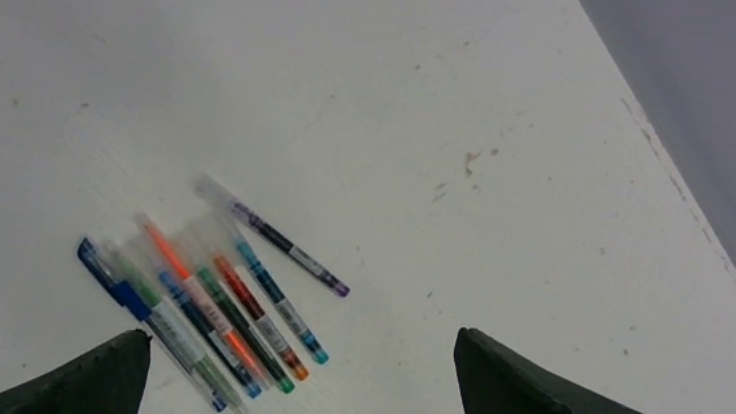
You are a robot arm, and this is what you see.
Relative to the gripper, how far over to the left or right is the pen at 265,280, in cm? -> left 4.4 centimetres
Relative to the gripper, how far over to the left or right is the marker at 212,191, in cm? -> left 8.1 centimetres
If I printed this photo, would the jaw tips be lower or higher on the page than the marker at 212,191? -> lower
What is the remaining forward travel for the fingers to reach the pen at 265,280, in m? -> 0.162 metres
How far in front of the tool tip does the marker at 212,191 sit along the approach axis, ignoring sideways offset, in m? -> 0.206 metres
